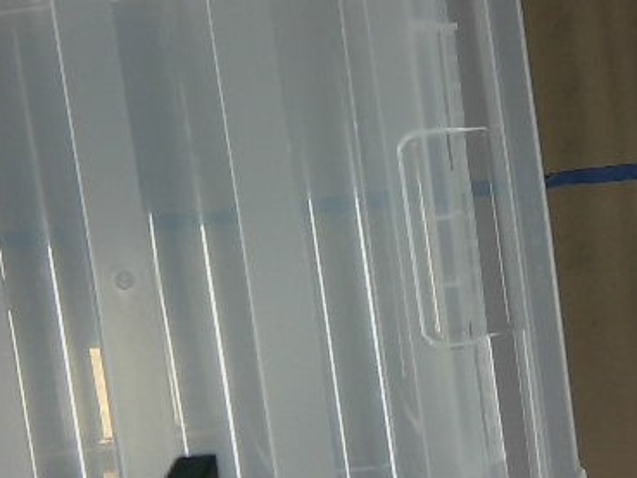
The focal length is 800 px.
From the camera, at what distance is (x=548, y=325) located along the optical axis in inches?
12.74

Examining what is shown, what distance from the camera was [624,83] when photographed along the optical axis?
0.471 m

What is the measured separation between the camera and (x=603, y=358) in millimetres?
495

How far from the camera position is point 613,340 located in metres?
0.493

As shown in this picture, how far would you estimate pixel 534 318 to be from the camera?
0.322 metres

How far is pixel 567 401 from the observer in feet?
1.071

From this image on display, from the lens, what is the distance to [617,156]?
1.566 feet
